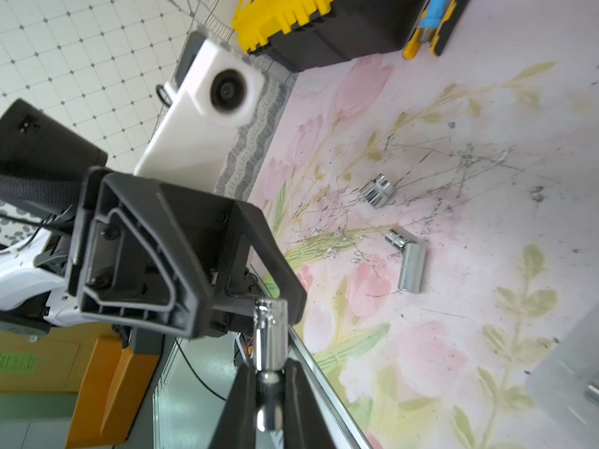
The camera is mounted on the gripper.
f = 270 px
| dist the spot at pixel <428, 448> to the chrome socket at <271, 338> (centimeters) | 25 |
| viewer distance to the short socket at <377, 191> (centimeters) | 34 |
| the long socket at <410, 264> distance from viewpoint (centimeters) | 29 |
| camera depth of the chrome socket at <271, 338> (centimeters) | 8 |
| distance between the long socket at <410, 264> and the short socket at <377, 191> (centimeters) | 9 |
| proximity winner the spot at pixel <381, 223> vs the spot at pixel <380, 379> | spot at pixel <380, 379> |
